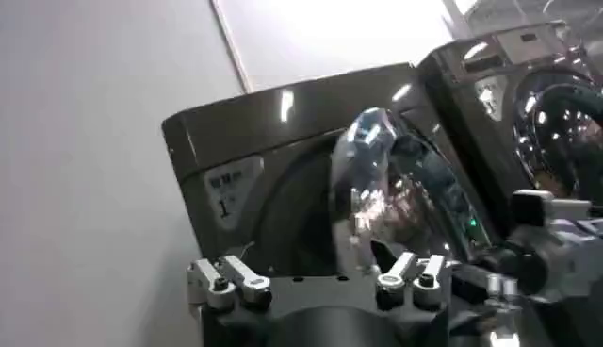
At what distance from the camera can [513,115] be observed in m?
0.869

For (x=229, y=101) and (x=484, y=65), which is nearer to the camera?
(x=229, y=101)

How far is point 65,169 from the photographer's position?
128.5cm

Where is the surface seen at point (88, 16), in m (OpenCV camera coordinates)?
(-1.032, -0.767, 1.505)

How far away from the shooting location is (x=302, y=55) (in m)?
1.795

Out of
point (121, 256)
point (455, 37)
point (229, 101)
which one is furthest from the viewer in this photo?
point (455, 37)

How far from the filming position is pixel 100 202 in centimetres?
128.6

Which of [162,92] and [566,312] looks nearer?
[566,312]

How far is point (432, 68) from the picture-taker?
0.890 metres

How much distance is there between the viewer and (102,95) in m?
1.417

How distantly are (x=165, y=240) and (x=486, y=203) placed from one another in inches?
47.12

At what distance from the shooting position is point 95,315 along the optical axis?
116.5 centimetres

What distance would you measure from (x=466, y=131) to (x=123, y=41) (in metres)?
1.578

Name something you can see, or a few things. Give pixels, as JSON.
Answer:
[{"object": "door", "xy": [377, 180]}]

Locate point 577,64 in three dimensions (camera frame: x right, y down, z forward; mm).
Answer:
(887, -349, 989)

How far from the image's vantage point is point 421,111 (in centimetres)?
80.1

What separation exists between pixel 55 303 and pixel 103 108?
2.674 ft

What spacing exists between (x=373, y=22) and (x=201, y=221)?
6.303ft
